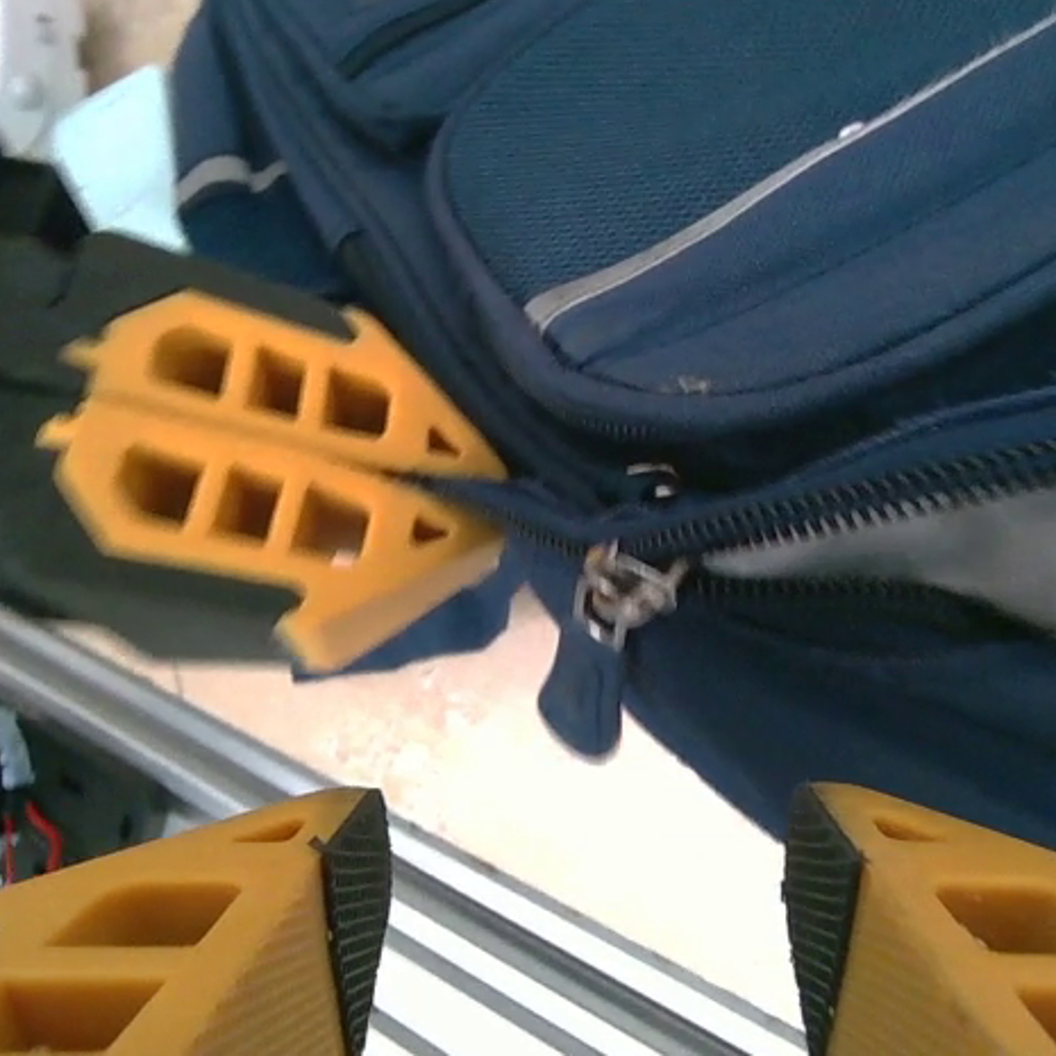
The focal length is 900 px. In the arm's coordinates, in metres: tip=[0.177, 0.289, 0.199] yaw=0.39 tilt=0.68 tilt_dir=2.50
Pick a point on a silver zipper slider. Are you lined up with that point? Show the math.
Silver zipper slider: at (625, 591)
Where the gripper would land if lowered vertically: (836, 682)
Offset right in the image: about -0.007 m
Offset up in the image: about 0.025 m
Image right, in the arm's axes = (cos(yaw), sin(yaw)) = (cos(0.39), sin(0.39)) = (0.925, 0.380)
Image up, in the arm's axes = (-sin(yaw), cos(yaw)) = (-0.380, 0.925)
Move = offset right * image right + offset up * image up = -0.007 * (0.925, 0.380) + 0.025 * (-0.380, 0.925) = (-0.016, 0.020) m
New position = tip + move = (0.177, 0.289) + (-0.016, 0.020) = (0.161, 0.309) m
Distance to move = sqrt((-0.016)^2 + 0.020^2) = 0.026 m
Lined up (within 0.02 m)? 0.026 >= 0.02, so no
